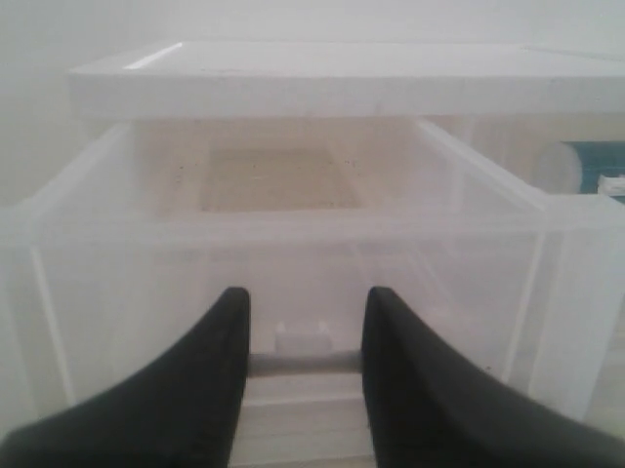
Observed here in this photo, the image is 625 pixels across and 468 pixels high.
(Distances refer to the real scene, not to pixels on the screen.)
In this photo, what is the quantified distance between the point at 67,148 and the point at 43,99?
44mm

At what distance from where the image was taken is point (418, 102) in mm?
219

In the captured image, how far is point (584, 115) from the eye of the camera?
9.90 inches

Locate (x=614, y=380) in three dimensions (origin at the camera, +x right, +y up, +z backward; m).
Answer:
(0.194, -0.108, -0.310)

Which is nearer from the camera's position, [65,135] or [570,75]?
[570,75]

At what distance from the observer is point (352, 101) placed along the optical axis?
0.216m

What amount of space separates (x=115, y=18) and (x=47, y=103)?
93mm

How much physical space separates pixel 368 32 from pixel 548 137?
22.6 cm

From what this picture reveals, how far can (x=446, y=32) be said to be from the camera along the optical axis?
1.455 feet

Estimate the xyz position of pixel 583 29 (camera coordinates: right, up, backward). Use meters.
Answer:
(0.256, 0.172, -0.456)

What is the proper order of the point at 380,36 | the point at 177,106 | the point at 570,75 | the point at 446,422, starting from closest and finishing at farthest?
the point at 446,422 → the point at 177,106 → the point at 570,75 → the point at 380,36

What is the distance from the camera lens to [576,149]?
0.260 meters

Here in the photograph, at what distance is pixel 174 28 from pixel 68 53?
8.8 cm

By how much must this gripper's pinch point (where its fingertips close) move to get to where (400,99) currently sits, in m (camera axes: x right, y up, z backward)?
(0.039, 0.083, -0.098)

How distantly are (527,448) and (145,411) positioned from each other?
48 mm

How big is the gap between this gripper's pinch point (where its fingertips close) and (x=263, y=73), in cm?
13.4

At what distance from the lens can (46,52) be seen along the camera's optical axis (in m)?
0.398

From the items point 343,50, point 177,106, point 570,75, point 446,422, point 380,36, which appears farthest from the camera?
point 380,36

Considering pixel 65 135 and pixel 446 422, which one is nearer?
pixel 446 422

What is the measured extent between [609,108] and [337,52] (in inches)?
7.85

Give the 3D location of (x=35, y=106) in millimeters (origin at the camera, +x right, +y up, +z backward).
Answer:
(-232, 89, -410)

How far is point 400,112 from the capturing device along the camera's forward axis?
0.221m

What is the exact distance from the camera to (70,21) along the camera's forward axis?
39.3 centimetres

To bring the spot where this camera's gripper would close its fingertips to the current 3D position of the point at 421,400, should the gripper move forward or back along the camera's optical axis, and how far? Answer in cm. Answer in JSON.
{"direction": "back", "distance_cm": 5.2}

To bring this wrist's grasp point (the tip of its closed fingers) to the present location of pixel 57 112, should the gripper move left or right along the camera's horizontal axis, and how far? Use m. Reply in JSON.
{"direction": "left", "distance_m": 0.218}

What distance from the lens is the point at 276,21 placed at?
418mm

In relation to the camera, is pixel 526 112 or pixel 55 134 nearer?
pixel 526 112
